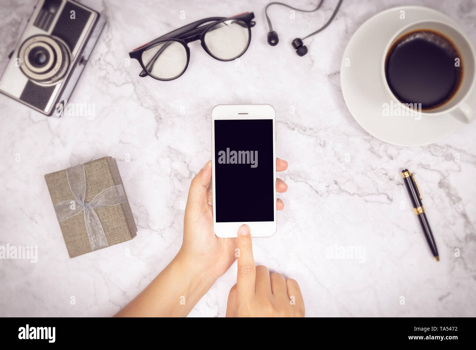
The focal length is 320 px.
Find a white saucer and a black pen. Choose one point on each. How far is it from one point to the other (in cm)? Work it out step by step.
White saucer: pixel (374, 86), depth ≈ 33.1 cm
Black pen: pixel (420, 210), depth ≈ 37.2 cm
Gap in the image plane ≈ 14.8 cm
Depth gap = 37.2 - 33.1 = 4.1 cm
Total distance = √(gap in the image plane² + depth gap²) = √(14.8² + 4.1²) = 15.4 cm
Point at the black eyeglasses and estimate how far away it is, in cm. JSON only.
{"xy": [211, 38], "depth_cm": 36.9}
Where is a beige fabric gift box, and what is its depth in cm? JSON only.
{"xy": [91, 206], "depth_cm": 35.9}
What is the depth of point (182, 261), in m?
0.383
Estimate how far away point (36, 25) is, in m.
0.360
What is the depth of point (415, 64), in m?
0.319
